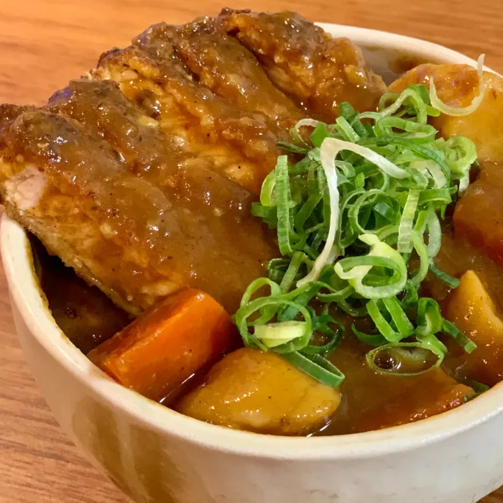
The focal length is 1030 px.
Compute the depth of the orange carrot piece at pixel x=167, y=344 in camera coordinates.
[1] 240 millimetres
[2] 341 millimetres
[1] 240 millimetres

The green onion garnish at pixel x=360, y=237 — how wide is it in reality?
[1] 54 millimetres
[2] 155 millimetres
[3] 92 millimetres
[1] 54 millimetres

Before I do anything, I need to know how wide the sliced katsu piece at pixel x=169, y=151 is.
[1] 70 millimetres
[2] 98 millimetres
[2] 98 millimetres

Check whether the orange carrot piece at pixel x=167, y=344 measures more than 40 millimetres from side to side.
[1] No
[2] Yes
[1] No

